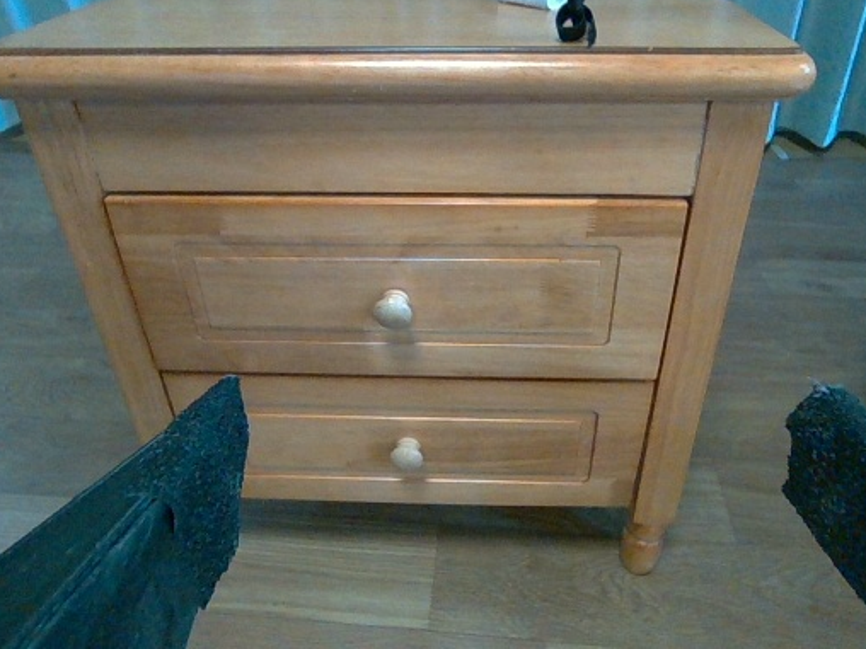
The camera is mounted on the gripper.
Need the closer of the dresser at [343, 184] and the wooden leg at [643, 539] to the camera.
The dresser.
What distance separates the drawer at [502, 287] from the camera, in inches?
Roughly 17.8 in.
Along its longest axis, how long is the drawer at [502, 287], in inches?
Roughly 14.4 in.
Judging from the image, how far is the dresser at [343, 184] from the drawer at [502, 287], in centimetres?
Roughly 12.3 cm.
